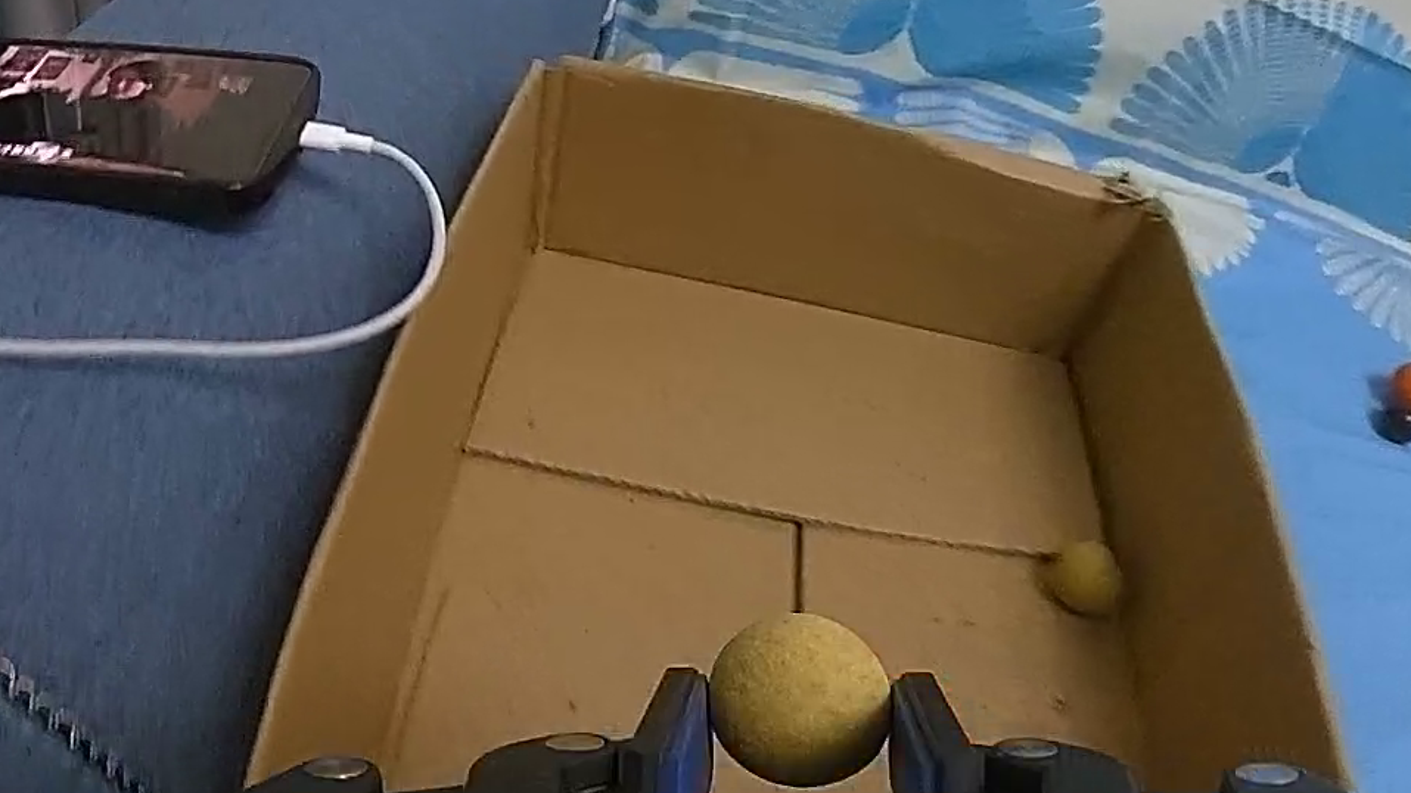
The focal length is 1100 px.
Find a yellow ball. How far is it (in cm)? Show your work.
Pixel: (798, 702)
Edge pixels: (800, 612), (800, 787)
Apparent size = 787 - 612 = 175 px
Real size ≈ 2.4 cm
Depth = focal length · real size / apparent size = 1100 · 2.4 / 175 = 15.1 cm
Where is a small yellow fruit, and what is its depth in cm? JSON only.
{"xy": [1085, 578], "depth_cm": 41.8}
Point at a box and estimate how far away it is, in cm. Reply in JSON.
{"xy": [1242, 463], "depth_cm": 36.9}
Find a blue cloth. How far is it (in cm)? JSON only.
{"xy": [1321, 391], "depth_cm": 61.9}
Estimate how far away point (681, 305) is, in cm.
49.9
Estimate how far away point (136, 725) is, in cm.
21.8
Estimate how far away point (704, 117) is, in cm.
45.6
